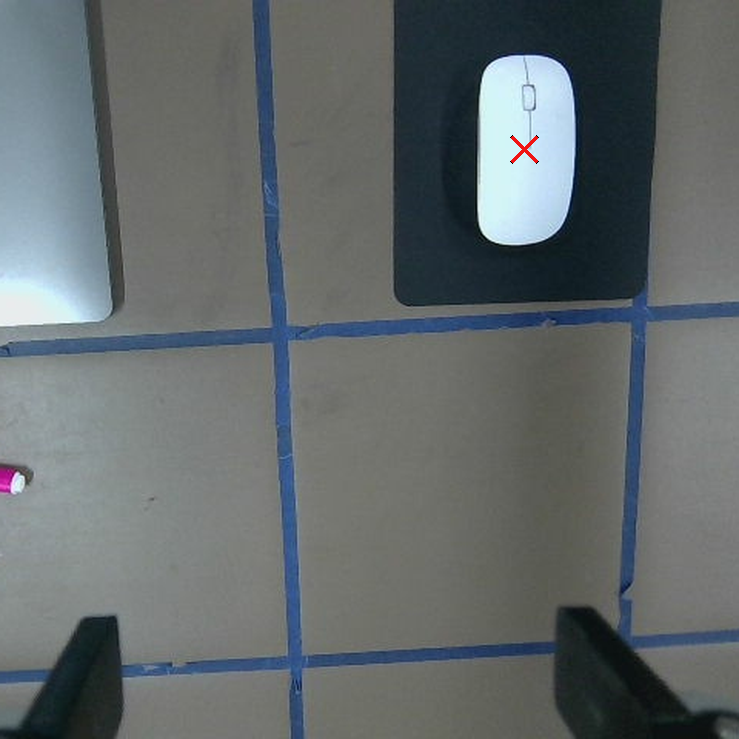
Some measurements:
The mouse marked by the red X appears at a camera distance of 0.422 m.
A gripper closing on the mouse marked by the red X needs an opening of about 0.058 m.
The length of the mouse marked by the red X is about 0.110 m.
